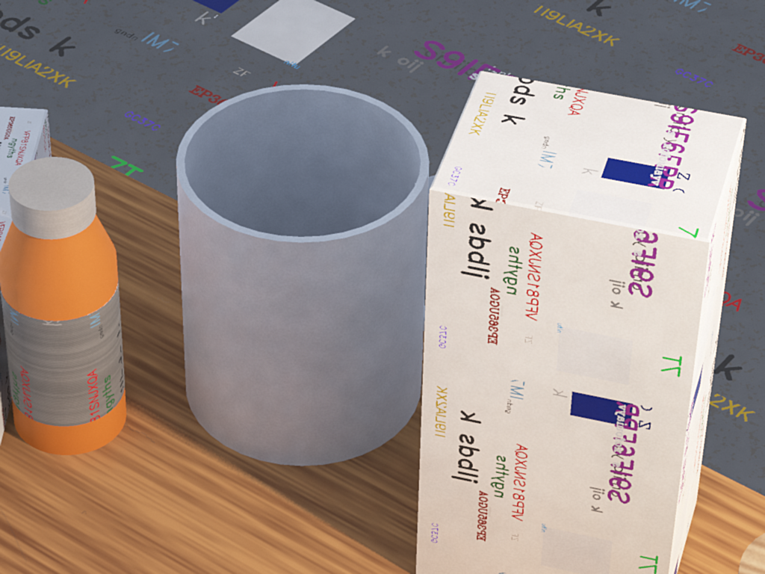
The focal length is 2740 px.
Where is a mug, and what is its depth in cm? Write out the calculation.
Position in the image: (302, 306)
Edges: (302, 84), (318, 464)
Apparent size = √((318 - 302)² + (464 - 84)²) = 380 px
Real size ≈ 14.1 cm
Depth = focal length · real size / apparent size = 2740 · 14.1 / 380 = 101.7 cm
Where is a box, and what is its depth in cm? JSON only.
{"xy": [571, 329], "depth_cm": 88.1}
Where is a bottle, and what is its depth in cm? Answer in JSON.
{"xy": [61, 311], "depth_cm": 97.3}
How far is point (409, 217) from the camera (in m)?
0.966
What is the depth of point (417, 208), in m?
0.970
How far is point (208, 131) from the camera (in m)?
1.001
